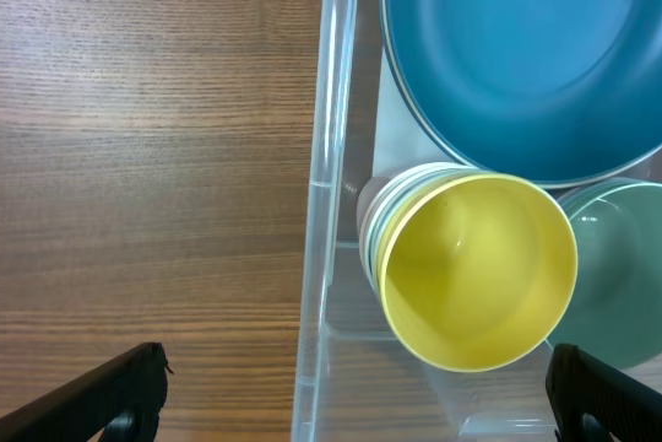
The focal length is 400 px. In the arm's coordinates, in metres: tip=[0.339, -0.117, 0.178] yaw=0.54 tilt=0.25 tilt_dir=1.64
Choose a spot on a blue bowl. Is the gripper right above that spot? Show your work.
Blue bowl: at (553, 86)
Going straight down, the gripper lands at: (327, 207)
Error right in the image: about 0.152 m
Error up in the image: about 0.085 m
Image right, in the arm's axes = (cos(yaw), sin(yaw)) = (cos(0.54), sin(0.54)) = (0.858, 0.514)
Image up, in the arm's axes = (-sin(yaw), cos(yaw)) = (-0.514, 0.858)
Move = error right * image right + error up * image up = 0.152 * (0.858, 0.514) + 0.085 * (-0.514, 0.858) = (0.087, 0.151) m
New position = tip + move = (0.339, -0.117) + (0.087, 0.151) = (0.426, 0.034) m
Distance to move = sqrt(0.087^2 + 0.151^2) = 0.174 m
Lined up (within 0.02 m)? 0.174 >= 0.02, so no
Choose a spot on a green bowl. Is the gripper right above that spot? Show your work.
Green bowl: at (644, 227)
Going straight down, the gripper lands at: (327, 207)
Error right in the image: about 0.216 m
Error up in the image: about -0.008 m
Image right, in the arm's axes = (cos(yaw), sin(yaw)) = (cos(0.54), sin(0.54)) = (0.858, 0.514)
Image up, in the arm's axes = (-sin(yaw), cos(yaw)) = (-0.514, 0.858)
Move = error right * image right + error up * image up = 0.216 * (0.858, 0.514) + (-0.008) * (-0.514, 0.858) = (0.189, 0.104) m
New position = tip + move = (0.339, -0.117) + (0.189, 0.104) = (0.528, -0.013) m
Distance to move = sqrt(0.189^2 + 0.104^2) = 0.216 m
Lined up (within 0.02 m)? 0.216 >= 0.02, so no
